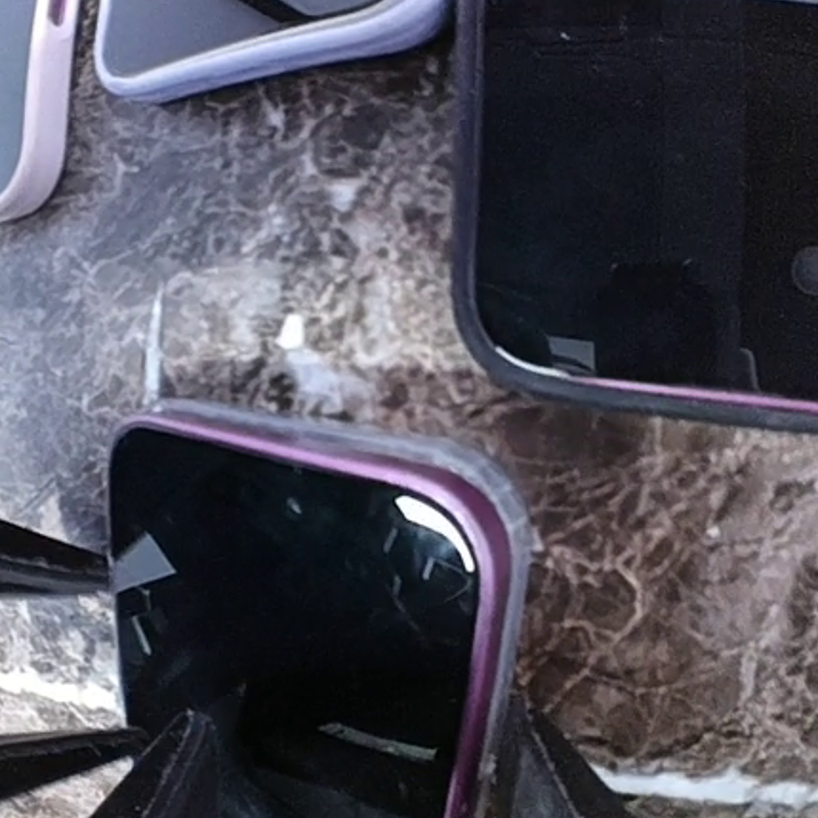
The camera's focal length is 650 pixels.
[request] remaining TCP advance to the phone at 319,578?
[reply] 0.009 m
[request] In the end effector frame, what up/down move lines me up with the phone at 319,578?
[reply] up: 0.027 m
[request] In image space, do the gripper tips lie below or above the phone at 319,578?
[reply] below
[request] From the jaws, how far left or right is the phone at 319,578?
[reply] left: 0.006 m
